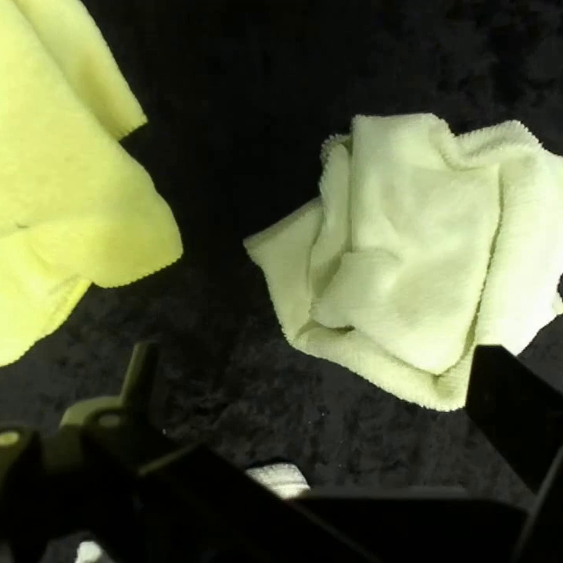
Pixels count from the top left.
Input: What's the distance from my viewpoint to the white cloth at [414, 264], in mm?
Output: 245 mm
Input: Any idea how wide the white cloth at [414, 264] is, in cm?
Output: 12.8 cm
